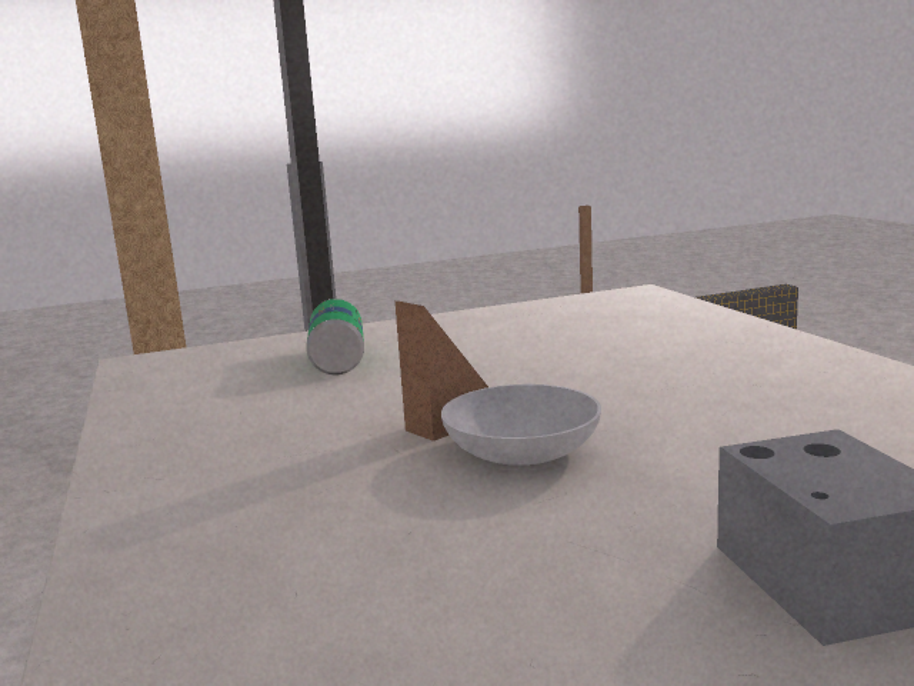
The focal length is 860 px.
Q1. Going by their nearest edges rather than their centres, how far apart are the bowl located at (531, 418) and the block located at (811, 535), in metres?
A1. 0.147 meters.

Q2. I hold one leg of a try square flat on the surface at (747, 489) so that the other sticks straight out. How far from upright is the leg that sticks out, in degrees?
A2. 90°.

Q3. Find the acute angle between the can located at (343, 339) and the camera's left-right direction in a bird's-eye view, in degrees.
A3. 83°.

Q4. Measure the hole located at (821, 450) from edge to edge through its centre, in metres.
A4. 0.021 meters.

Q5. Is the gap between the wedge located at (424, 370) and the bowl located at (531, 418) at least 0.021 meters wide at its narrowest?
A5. No.

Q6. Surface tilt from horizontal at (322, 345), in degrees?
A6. 90°.

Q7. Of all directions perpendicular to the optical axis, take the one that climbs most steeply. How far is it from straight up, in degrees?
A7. 15°.

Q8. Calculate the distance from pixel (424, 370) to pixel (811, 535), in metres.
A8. 0.382 meters.

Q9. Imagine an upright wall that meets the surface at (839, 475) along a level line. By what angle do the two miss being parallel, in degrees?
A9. 90°.

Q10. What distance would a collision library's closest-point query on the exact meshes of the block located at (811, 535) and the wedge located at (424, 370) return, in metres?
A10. 0.289 meters.

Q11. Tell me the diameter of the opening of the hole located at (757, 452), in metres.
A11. 0.021 meters.

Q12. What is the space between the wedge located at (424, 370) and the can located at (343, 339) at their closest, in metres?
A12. 0.184 meters.

